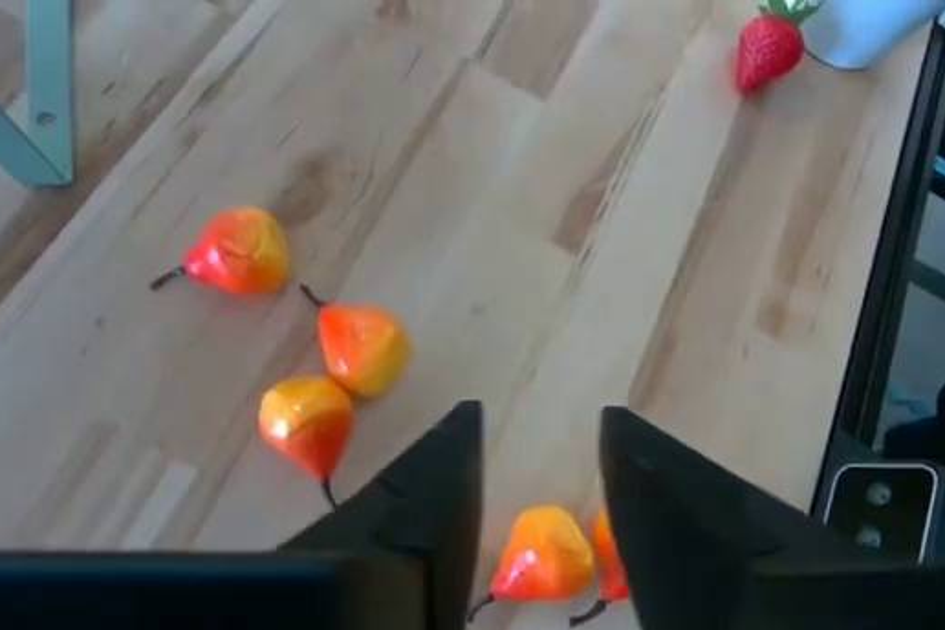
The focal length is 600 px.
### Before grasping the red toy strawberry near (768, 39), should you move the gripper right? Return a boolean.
True

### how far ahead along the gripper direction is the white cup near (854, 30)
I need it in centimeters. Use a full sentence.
The along-axis distance from the fingertips to the white cup near (854, 30) works out to 24.5 centimeters.

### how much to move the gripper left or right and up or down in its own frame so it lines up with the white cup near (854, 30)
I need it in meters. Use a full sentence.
To line the gripper up with the white cup near (854, 30) in its own frame, it should move 0.181 meters to the right and 0.100 meters up.

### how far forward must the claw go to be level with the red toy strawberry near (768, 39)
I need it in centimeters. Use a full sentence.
Looking down the gripper's axis, the fingertips are behind the red toy strawberry near (768, 39) by 22.4 centimeters.

